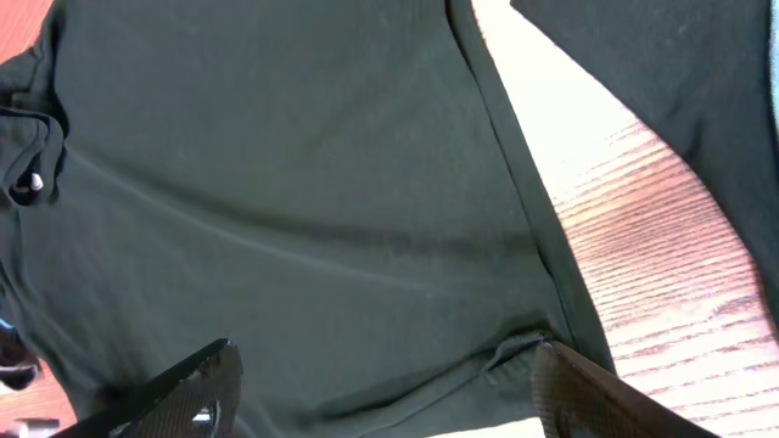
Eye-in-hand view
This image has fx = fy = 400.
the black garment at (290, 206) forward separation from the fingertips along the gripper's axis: 18.5 cm
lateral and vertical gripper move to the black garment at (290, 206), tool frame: left by 6.9 cm / down by 3.8 cm
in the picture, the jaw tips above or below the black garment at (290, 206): below
